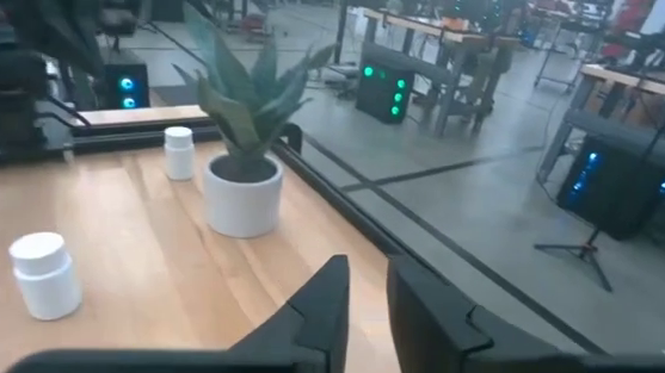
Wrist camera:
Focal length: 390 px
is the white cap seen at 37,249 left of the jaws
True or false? True
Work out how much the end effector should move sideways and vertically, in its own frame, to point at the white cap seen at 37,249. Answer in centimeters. Left 24.5 cm, then down 8.0 cm
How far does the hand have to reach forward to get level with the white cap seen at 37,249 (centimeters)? 18.3 cm
